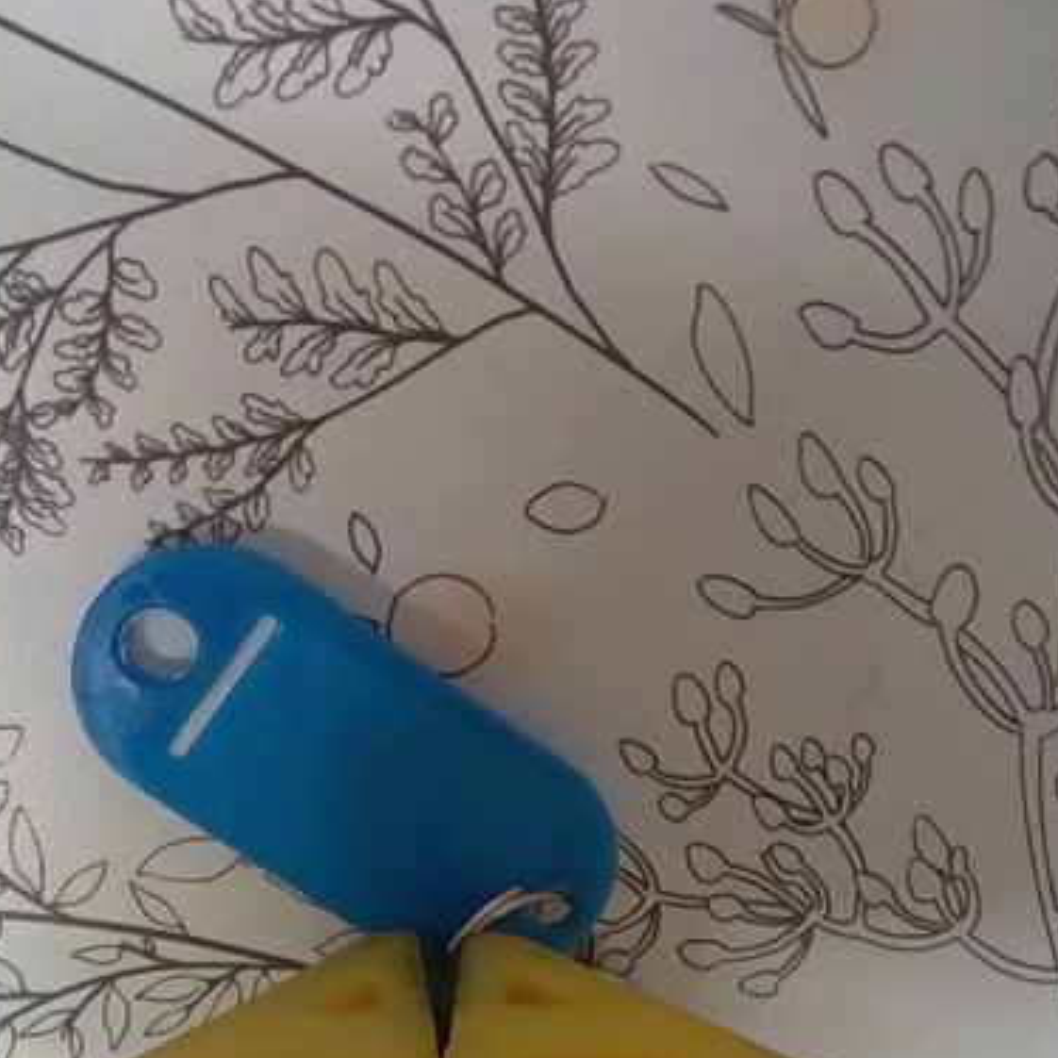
<question>How long do you think the blue plastic tag at [292, 731] is?</question>
<answer>2.0 inches.</answer>
<question>How much jaw opening does the blue plastic tag at [292, 731] require?</question>
<answer>0.9 inches.</answer>
<question>Report the depth value at the blue plastic tag at [292, 731].</question>
<answer>3.5 inches.</answer>
